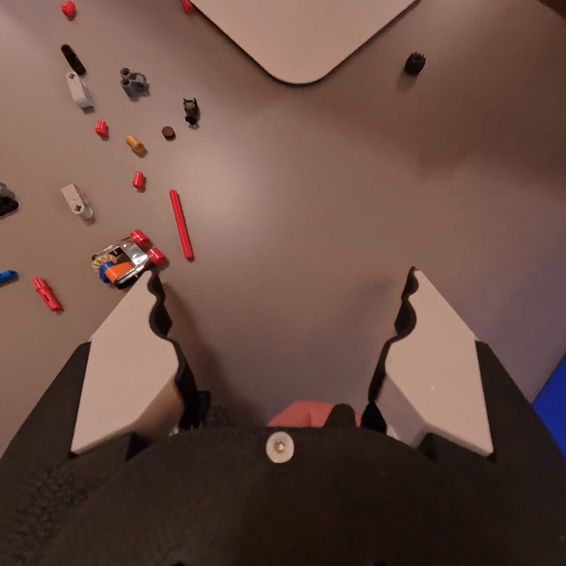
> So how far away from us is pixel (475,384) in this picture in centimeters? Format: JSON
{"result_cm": 6.6}
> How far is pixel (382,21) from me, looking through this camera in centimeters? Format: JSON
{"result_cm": 18.2}
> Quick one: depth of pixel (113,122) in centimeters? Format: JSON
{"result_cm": 16.6}
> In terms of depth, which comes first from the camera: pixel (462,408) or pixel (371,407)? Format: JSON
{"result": "pixel (462,408)"}
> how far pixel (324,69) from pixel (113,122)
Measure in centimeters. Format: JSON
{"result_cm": 15.6}
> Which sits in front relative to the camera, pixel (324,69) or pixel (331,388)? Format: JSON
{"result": "pixel (331,388)"}
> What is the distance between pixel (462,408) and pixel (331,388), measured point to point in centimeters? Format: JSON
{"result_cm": 8.9}
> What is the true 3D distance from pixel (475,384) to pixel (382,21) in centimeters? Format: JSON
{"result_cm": 25.8}
